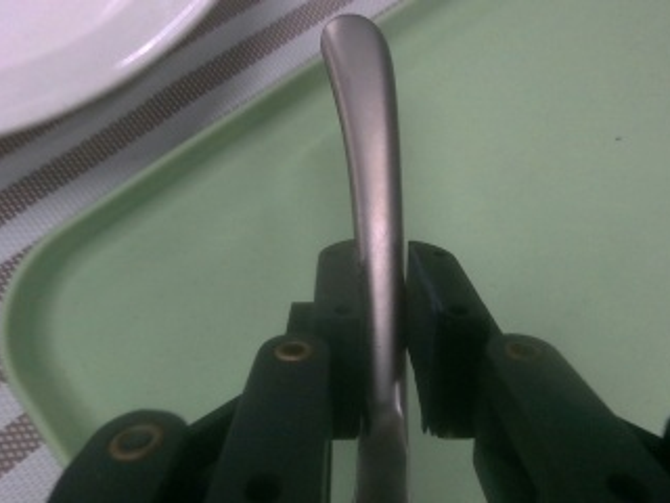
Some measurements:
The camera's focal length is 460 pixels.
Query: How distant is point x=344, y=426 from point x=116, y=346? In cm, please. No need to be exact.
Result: 9 centimetres
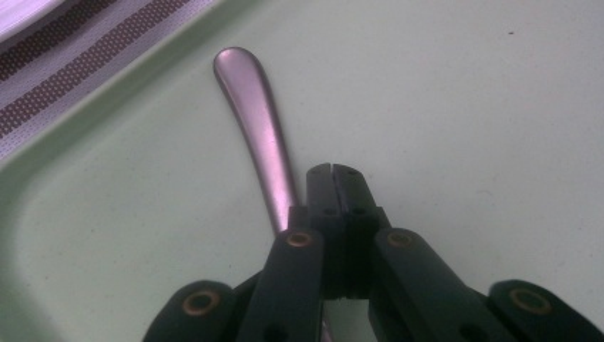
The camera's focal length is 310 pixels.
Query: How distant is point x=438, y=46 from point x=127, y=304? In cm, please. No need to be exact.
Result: 16 centimetres
